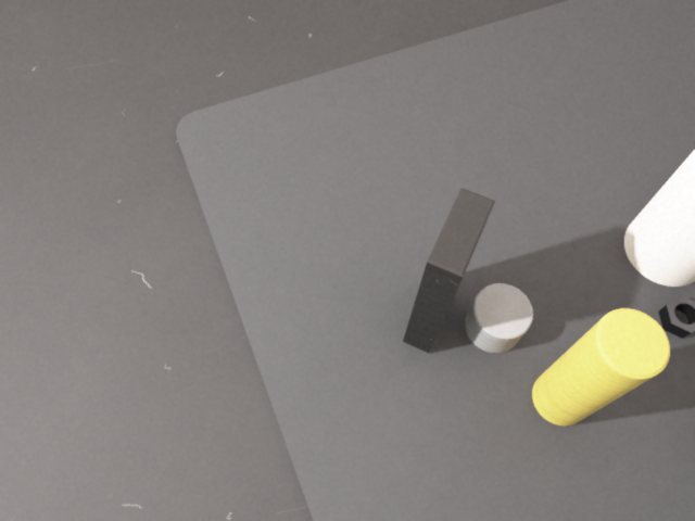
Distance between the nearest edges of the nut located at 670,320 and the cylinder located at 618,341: 5.0 cm
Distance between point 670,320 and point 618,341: 9.7 cm
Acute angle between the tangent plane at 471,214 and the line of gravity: 90 degrees
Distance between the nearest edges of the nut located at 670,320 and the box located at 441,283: 9.6 cm
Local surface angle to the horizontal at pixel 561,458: 0 degrees
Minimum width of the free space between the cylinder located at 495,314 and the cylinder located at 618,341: 1.7 cm
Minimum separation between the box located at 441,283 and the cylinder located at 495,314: 0.9 cm
